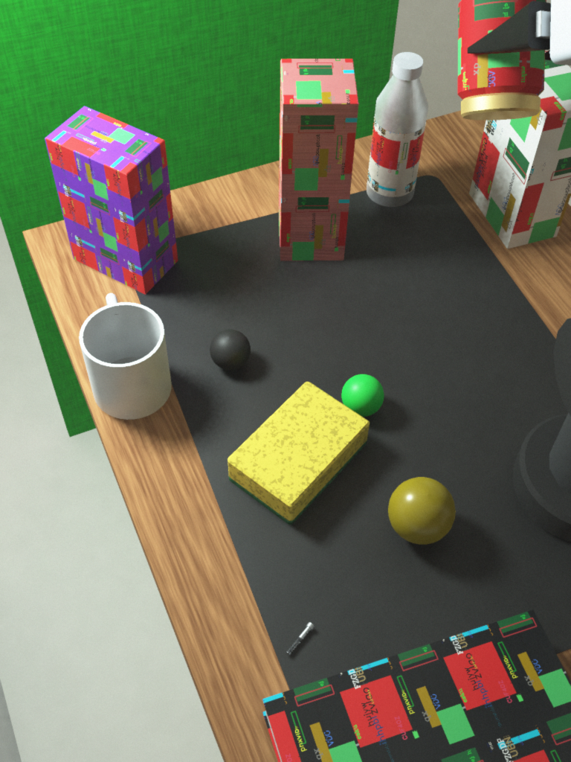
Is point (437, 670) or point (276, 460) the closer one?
point (437, 670)

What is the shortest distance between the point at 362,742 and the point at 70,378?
1.076 m

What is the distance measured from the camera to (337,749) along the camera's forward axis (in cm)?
65.1

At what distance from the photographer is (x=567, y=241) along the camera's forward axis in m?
1.015

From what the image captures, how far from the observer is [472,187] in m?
1.046

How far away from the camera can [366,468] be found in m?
0.831

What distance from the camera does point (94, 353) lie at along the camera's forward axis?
85.8cm

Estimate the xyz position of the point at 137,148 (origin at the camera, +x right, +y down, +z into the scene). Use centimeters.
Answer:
(-13.8, -21.7, 84.7)

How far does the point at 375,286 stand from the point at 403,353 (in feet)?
0.304

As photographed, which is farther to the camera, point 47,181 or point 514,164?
point 47,181

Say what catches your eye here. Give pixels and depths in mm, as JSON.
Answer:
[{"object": "bolt", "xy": [300, 638], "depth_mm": 728}, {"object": "ball", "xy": [421, 510], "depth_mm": 745}]

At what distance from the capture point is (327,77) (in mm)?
850

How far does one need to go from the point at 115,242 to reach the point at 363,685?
1.617ft

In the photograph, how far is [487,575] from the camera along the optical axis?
76.9 cm

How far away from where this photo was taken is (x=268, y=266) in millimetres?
983

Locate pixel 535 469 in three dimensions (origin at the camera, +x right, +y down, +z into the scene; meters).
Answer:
(0.218, 0.077, 0.792)

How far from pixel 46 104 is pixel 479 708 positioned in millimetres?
907

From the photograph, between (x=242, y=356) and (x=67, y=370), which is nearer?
(x=242, y=356)
